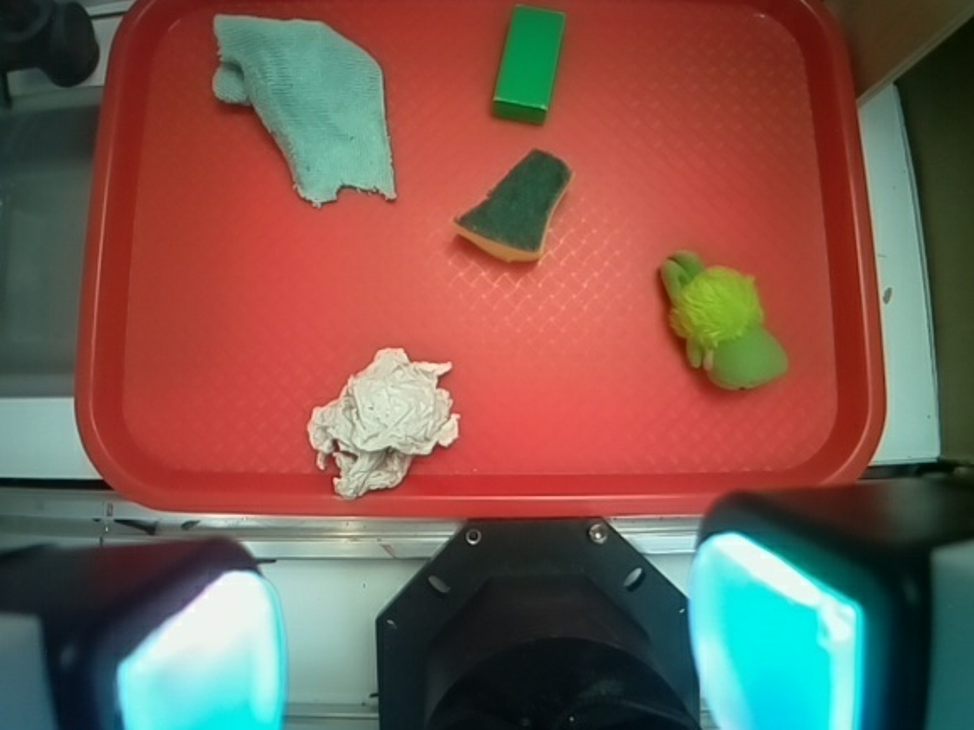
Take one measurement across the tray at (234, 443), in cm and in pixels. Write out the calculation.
Actual span ≈ 41.4 cm
Opposite edges: (88, 235), (870, 235)
Apparent span = 870 − 88 = 782 px
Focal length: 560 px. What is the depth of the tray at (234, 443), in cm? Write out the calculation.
Depth = focal length × actual span ÷ apparent span = 560 × 41.4 ÷ 782 = 29.6 cm
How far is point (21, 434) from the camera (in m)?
0.286
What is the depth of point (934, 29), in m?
0.240
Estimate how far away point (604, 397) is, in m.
0.287
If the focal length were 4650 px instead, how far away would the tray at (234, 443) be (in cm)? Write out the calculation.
Depth = focal length × actual span ÷ apparent span = 4650 × 41.4 ÷ 782 = 246.2 cm
